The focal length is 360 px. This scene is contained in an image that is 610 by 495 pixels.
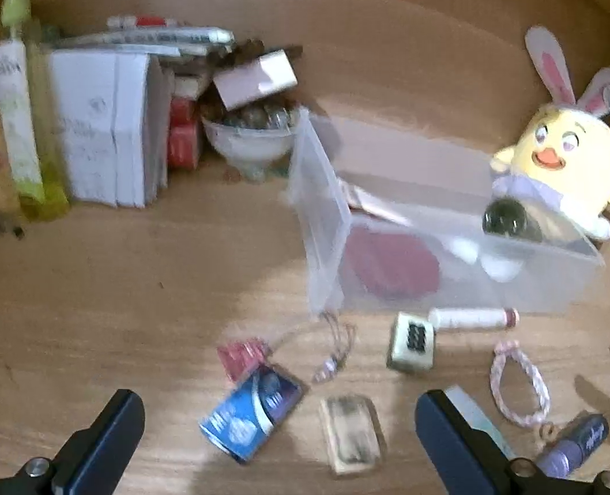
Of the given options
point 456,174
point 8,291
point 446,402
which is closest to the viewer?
point 446,402

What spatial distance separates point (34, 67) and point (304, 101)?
291mm

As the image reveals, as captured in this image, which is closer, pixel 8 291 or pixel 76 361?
pixel 76 361

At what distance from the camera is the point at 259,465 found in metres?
0.141

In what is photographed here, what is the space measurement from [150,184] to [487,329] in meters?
0.297

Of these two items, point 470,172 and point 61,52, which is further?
point 470,172

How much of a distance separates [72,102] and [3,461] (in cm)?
24.9

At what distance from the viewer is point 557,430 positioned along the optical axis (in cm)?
17.7

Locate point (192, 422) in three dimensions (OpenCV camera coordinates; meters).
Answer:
(-0.055, 0.085, 0.151)

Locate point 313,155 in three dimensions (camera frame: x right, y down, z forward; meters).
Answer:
(0.007, -0.063, 0.238)

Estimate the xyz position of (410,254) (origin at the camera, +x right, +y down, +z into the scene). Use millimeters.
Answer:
(60, 3, 195)

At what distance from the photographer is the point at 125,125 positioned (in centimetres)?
22.8

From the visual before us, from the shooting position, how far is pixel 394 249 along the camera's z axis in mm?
190

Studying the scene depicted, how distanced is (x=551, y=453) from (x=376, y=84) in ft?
1.313

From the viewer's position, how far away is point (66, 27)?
0.281 meters

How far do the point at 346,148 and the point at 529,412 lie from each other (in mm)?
263

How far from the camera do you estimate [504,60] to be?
363 millimetres

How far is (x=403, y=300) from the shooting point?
0.745 ft

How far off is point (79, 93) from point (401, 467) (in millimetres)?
326

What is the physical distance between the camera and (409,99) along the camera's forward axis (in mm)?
402

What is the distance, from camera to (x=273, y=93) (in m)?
0.333

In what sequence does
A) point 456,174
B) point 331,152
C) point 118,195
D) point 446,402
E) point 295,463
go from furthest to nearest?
point 456,174 > point 331,152 > point 118,195 > point 295,463 > point 446,402

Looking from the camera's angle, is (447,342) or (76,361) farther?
(447,342)
